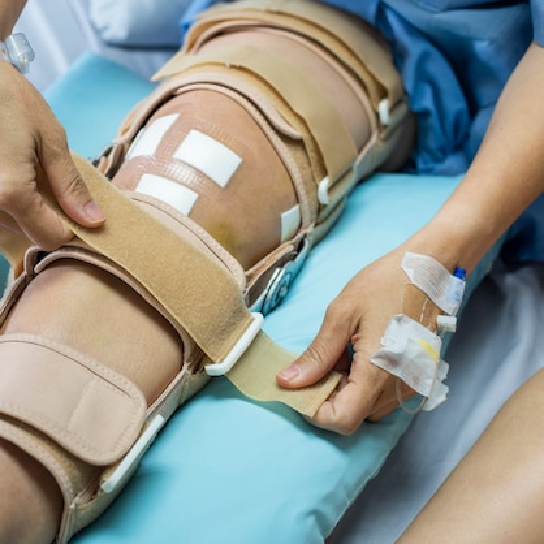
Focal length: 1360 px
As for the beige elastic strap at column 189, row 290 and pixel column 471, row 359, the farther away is pixel column 471, row 359.
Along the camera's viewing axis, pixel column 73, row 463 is 847 mm out.
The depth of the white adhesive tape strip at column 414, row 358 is 920 mm.
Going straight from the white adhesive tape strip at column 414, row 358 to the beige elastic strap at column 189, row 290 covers 160 mm.
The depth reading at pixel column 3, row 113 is 904 mm.
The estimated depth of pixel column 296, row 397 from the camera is 922 mm.
